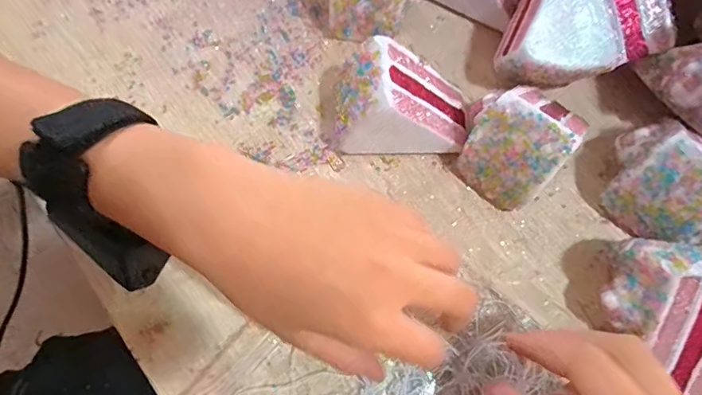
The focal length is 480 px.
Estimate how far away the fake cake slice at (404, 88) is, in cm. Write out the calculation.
Edges: (324, 114), (465, 114)
Actual size ≈ 8.7 cm
Size in pixels = 465 - 324 = 141 px
Depth = focal length · actual size / size in pixels = 480 · 8.7 / 141 = 29.6 cm
